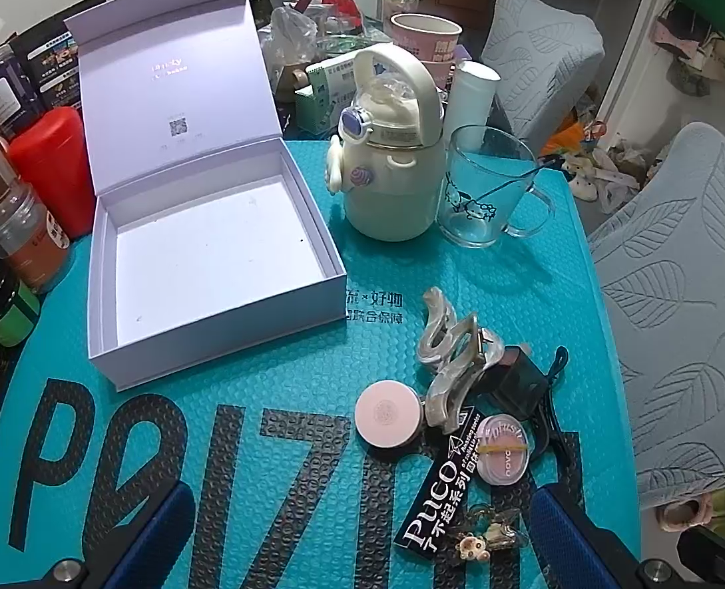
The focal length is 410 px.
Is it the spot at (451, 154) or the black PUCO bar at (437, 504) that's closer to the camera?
The black PUCO bar at (437, 504).
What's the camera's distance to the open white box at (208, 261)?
39.9 centimeters.
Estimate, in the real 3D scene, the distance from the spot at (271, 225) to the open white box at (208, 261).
7.8 centimeters.
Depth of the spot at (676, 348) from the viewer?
37.0 centimeters.
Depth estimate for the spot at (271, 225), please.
43.0 centimeters.
